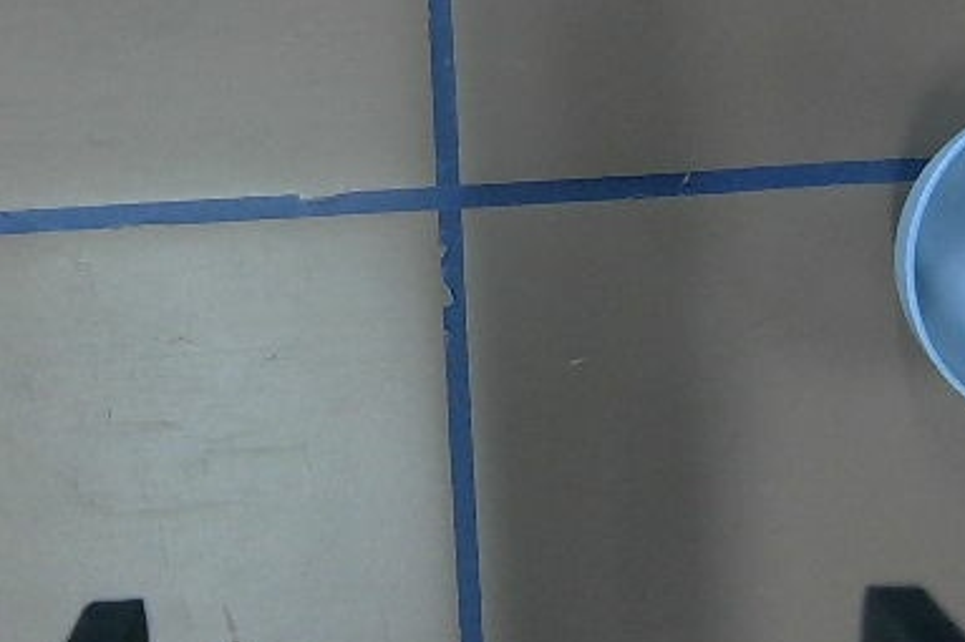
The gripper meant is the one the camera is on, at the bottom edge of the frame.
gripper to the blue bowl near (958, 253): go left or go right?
right
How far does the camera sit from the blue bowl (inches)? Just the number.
19.3
